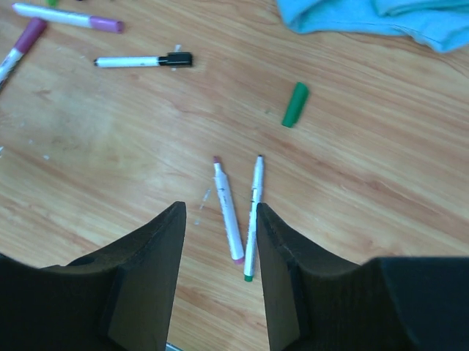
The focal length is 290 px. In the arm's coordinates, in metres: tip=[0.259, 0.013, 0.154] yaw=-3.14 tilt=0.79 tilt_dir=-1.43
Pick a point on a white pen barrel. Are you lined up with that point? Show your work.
White pen barrel: at (145, 61)
Going straight down, the gripper lands at: (245, 181)
Offset right in the image: about -0.100 m
Offset up in the image: about 0.119 m
Image right, in the arm's axes = (cos(yaw), sin(yaw)) = (cos(-3.14), sin(-3.14)) = (-1.000, -0.002)
Image up, in the arm's axes = (-sin(yaw), cos(yaw)) = (0.002, -1.000)
Move = offset right * image right + offset up * image up = -0.100 * (-1.000, -0.002) + 0.119 * (0.002, -1.000) = (0.100, -0.119) m
Target = tip + move = (0.259, 0.013) + (0.100, -0.119) = (0.359, -0.106) m
Length of the move = sqrt(0.100^2 + (-0.119)^2) = 0.155 m
Lined up (within 0.02 m)? 0.155 >= 0.02, so no
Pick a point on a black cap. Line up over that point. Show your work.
Black cap: at (174, 58)
Going straight down, the gripper lands at: (245, 181)
Offset right in the image: about -0.068 m
Offset up in the image: about 0.119 m
Image right, in the arm's axes = (cos(yaw), sin(yaw)) = (cos(-3.14), sin(-3.14)) = (-1.000, -0.002)
Image up, in the arm's axes = (-sin(yaw), cos(yaw)) = (0.002, -1.000)
Move = offset right * image right + offset up * image up = -0.068 * (-1.000, -0.002) + 0.119 * (0.002, -1.000) = (0.068, -0.119) m
Target = tip + move = (0.259, 0.013) + (0.068, -0.119) = (0.327, -0.106) m
Length of the move = sqrt(0.068^2 + (-0.119)^2) = 0.137 m
Lined up before moving (within 0.02 m)? 0.137 >= 0.02, so no
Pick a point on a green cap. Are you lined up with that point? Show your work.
Green cap: at (300, 94)
Going straight down, the gripper lands at: (245, 181)
Offset right in the image: about 0.052 m
Offset up in the image: about 0.083 m
Image right, in the arm's axes = (cos(yaw), sin(yaw)) = (cos(-3.14), sin(-3.14)) = (-1.000, -0.002)
Image up, in the arm's axes = (-sin(yaw), cos(yaw)) = (0.002, -1.000)
Move = offset right * image right + offset up * image up = 0.052 * (-1.000, -0.002) + 0.083 * (0.002, -1.000) = (-0.052, -0.083) m
Target = tip + move = (0.259, 0.013) + (-0.052, -0.083) = (0.207, -0.070) m
Length of the move = sqrt((-0.052)^2 + (-0.083)^2) = 0.098 m
Lined up (within 0.02 m)? 0.098 >= 0.02, so no
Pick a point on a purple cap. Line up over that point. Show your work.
Purple cap: at (37, 25)
Going straight down, the gripper lands at: (245, 181)
Offset right in the image: about -0.220 m
Offset up in the image: about 0.161 m
Image right, in the arm's axes = (cos(yaw), sin(yaw)) = (cos(-3.14), sin(-3.14)) = (-1.000, -0.002)
Image up, in the arm's axes = (-sin(yaw), cos(yaw)) = (0.002, -1.000)
Move = offset right * image right + offset up * image up = -0.220 * (-1.000, -0.002) + 0.161 * (0.002, -1.000) = (0.220, -0.161) m
Target = tip + move = (0.259, 0.013) + (0.220, -0.161) = (0.479, -0.148) m
Length of the move = sqrt(0.220^2 + (-0.161)^2) = 0.273 m
Lined up before moving (within 0.02 m)? 0.273 >= 0.02, so no
